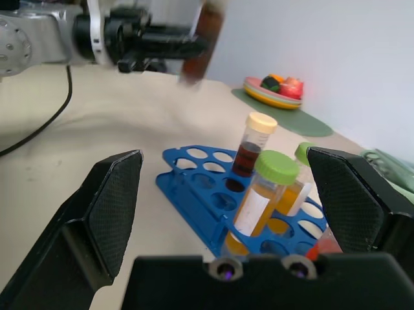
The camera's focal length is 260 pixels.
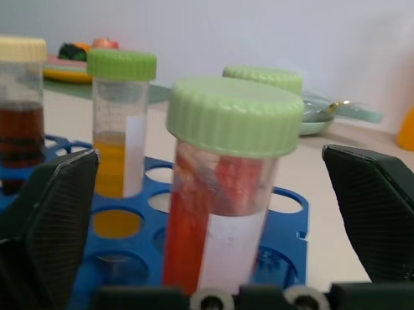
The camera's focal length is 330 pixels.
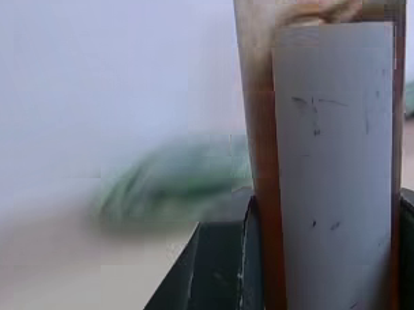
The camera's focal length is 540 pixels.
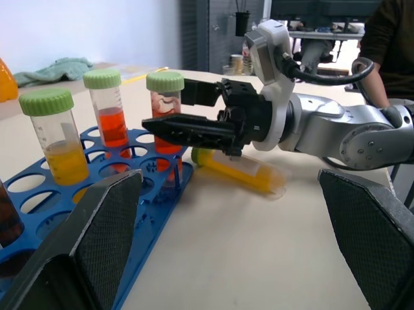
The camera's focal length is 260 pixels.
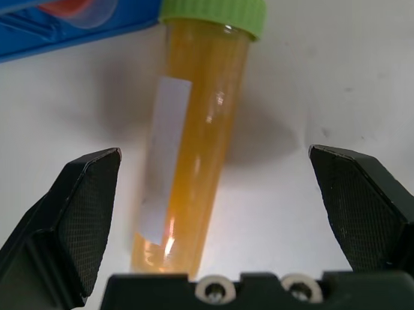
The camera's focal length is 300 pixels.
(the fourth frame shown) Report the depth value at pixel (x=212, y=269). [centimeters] 19.5
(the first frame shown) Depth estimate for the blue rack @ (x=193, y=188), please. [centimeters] 26.1
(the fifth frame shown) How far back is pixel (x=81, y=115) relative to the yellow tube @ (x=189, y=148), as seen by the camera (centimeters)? 2.5
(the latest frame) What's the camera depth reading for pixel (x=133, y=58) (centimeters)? 11.4
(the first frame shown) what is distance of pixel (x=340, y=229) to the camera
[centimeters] 8.0
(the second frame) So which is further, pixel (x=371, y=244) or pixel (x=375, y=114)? pixel (x=375, y=114)
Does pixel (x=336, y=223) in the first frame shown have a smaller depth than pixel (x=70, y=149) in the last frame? Yes
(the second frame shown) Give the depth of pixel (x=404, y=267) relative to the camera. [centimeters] 6.8
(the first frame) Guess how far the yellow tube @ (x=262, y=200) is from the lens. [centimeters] 20.4
